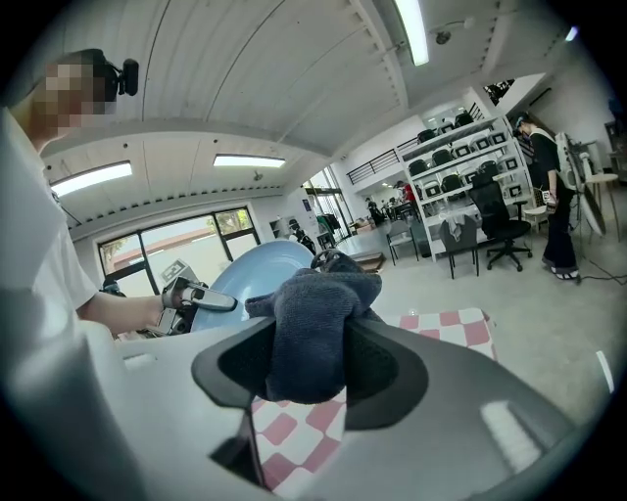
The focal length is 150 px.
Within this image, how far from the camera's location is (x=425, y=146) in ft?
5.444

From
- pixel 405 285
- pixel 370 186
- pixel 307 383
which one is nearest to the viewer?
pixel 307 383

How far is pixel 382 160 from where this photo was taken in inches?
208.69

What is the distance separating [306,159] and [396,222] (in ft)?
8.202

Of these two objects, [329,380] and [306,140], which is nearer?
[329,380]

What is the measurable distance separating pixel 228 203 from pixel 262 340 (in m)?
3.877

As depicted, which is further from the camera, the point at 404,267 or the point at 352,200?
the point at 352,200

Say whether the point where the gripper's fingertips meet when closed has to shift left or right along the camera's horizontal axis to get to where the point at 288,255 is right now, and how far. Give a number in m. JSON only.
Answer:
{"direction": "left", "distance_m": 0.030}

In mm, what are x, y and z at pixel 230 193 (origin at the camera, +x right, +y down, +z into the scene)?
(-1923, -1275, 3244)

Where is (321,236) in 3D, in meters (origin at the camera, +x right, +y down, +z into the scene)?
(0.384, -0.309, 4.829)

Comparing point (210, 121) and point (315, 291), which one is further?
point (210, 121)

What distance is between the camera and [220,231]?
3.201 metres

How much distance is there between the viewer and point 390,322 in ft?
1.507

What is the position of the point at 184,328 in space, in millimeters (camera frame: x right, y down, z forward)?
(-237, 157, 209)

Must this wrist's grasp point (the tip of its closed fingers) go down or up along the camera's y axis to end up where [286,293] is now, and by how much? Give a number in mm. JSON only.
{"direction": "up", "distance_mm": 24}

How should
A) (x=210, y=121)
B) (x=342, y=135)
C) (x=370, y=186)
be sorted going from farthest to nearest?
(x=370, y=186)
(x=342, y=135)
(x=210, y=121)

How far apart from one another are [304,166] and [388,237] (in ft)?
8.811

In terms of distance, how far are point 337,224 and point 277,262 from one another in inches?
211.38

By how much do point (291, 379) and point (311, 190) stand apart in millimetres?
5617

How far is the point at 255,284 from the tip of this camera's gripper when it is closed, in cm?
18.1

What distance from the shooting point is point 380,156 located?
5231 millimetres

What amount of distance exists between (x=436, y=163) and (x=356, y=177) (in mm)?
4674

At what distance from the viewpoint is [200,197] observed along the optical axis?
2718 millimetres

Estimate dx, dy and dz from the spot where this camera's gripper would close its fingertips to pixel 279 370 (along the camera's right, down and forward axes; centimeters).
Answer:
(-1.2, 2.6, -3.0)

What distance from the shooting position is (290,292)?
8.7 cm

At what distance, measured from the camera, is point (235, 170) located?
2618mm

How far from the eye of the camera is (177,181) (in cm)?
196.9
